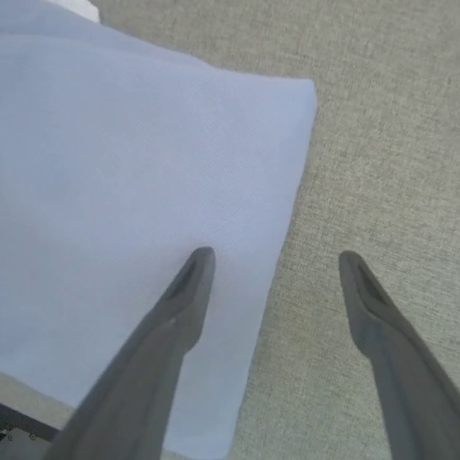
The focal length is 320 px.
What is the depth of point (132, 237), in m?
0.131
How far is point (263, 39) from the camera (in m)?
0.134
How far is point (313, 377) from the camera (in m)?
0.141
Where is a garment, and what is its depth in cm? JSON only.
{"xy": [72, 155], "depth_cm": 13.0}
